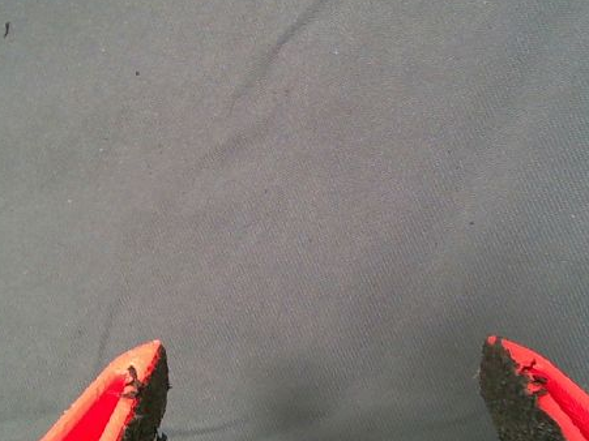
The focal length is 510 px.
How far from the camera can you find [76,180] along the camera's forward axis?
0.575 feet

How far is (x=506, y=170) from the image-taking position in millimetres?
158

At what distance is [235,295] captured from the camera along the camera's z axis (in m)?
0.17

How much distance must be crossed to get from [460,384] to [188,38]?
0.14m

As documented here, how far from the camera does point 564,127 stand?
0.512 ft

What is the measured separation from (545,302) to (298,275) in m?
0.08

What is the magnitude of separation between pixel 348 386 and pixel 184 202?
0.08m

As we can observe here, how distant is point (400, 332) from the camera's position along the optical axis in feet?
0.53

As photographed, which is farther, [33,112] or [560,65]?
[33,112]

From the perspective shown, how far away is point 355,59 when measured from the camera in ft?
0.54

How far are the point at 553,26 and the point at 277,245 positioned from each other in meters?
0.11

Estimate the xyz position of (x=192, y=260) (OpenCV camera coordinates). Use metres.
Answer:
(-0.035, 0.014, 0.170)

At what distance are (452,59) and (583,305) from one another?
8.7 centimetres

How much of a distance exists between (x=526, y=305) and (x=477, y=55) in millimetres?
80

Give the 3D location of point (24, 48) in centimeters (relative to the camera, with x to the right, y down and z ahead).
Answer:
(-9.6, -6.1, 17.8)

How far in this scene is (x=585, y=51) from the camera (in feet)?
0.51

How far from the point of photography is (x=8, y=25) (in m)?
0.18

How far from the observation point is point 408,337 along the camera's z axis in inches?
6.33

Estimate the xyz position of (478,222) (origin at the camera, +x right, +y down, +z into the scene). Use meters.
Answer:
(0.058, 0.001, 0.159)
